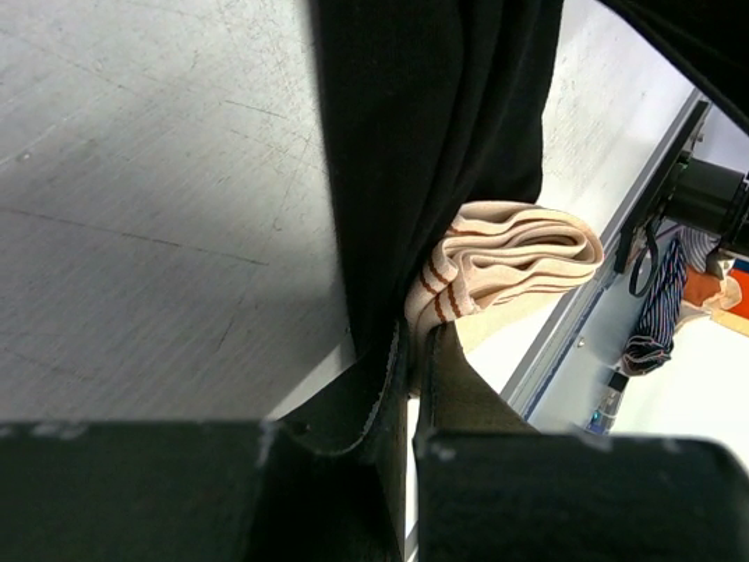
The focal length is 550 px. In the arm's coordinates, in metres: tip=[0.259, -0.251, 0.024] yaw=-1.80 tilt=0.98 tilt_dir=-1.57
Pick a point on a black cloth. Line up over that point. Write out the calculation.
Black cloth: pixel (438, 13)
Where the gripper would land: (380, 299)
Offset right in the image: about 0.014 m
Offset up in the image: about 0.076 m
Image right, in the arm's axes = (cos(yaw), sin(yaw)) = (cos(-1.80), sin(-1.80)) = (-0.227, -0.974)
Image up, in the arm's axes = (-sin(yaw), cos(yaw)) = (0.974, -0.227)
Move = offset right * image right + offset up * image up = 0.014 * (-0.227, -0.974) + 0.076 * (0.974, -0.227) = (0.071, -0.031) m
New position = tip + move = (0.259, -0.251) + (0.071, -0.031) = (0.330, -0.282) m
Length of the move = sqrt(0.071^2 + (-0.031)^2) = 0.077 m
Already lined up (within 0.02 m)? 0.077 >= 0.02, so no
